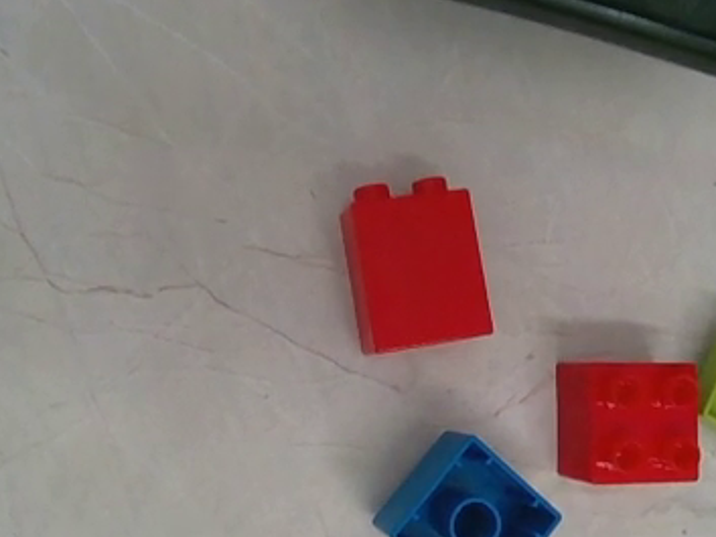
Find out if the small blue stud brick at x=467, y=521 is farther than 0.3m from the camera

No.

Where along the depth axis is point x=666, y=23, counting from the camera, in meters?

I'd estimate 0.204m.

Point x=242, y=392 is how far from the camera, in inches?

Approximately 8.0in.

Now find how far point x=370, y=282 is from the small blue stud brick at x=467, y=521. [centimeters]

About 6.4cm.

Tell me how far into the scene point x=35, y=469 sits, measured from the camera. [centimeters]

Around 18.9cm.

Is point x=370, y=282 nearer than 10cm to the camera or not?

No.

